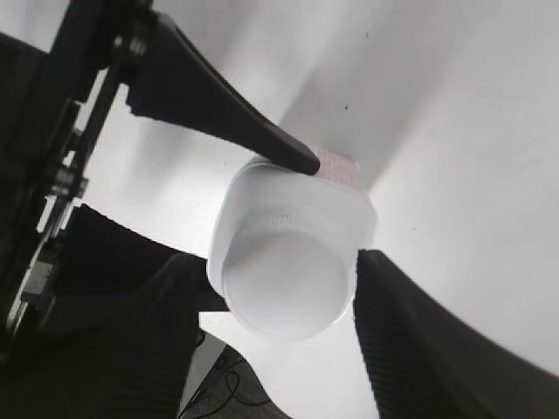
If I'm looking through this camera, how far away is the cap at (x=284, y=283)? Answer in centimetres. Roughly 13.1cm from the viewpoint.
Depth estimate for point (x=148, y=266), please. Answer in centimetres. The depth is 16.8cm.
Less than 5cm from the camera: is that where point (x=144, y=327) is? No.
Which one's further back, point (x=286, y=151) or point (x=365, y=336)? Point (x=286, y=151).
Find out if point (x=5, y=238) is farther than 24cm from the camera No.
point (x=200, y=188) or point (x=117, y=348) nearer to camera Point (x=117, y=348) is closer.
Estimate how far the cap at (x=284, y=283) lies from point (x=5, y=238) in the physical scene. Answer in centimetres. The distance is about 7.9cm.
